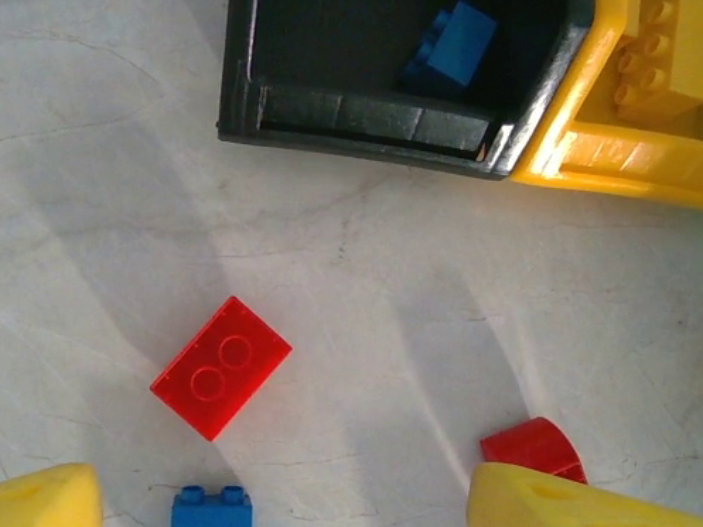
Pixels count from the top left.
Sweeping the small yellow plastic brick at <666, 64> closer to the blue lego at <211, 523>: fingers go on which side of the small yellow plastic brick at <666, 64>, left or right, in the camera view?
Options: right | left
right

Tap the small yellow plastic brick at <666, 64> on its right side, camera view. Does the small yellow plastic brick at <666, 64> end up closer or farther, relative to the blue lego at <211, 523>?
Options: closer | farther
closer

